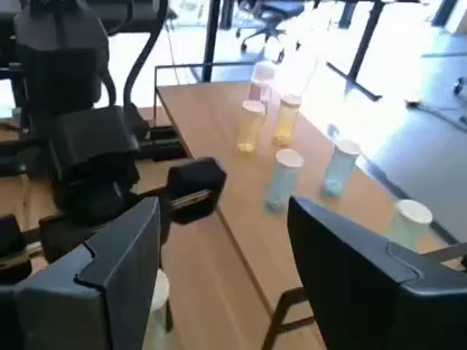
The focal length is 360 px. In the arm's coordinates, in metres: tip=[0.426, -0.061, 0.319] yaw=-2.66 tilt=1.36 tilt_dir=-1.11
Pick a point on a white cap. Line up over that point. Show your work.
White cap: at (408, 208)
Spot straight below the gripper: below the picture
Offset right in the picture ≈ 0.175 m
Offset up in the picture ≈ 0.142 m
Picture right, in the arm's axes = (cos(yaw), sin(yaw)) = (cos(-2.66), sin(-2.66)) = (-0.886, -0.463)
Picture up, in the arm's axes = (-sin(yaw), cos(yaw)) = (0.463, -0.886)
Move = offset right × picture right + offset up × picture up = 0.175 × (-0.886, -0.463) + 0.142 × (0.463, -0.886) = (-0.089, -0.207) m
Target = tip + move = (0.426, -0.061) + (-0.089, -0.207) = (0.337, -0.268) m
Length of the move = √((-0.089)² + (-0.207)²) = 0.225 m
Lined up before moving (within 0.02 m)? 0.225 ≥ 0.02, so no
